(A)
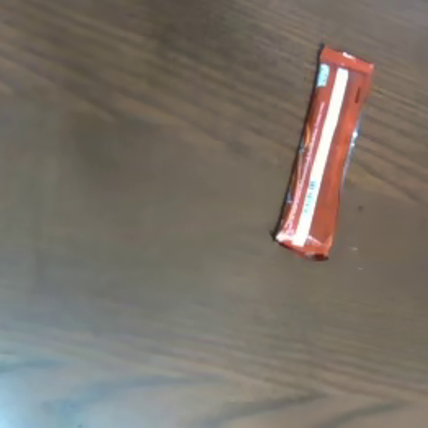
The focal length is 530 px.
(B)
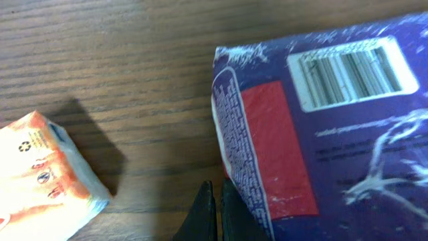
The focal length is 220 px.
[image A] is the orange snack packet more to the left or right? Right
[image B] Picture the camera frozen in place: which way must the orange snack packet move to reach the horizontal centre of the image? Right
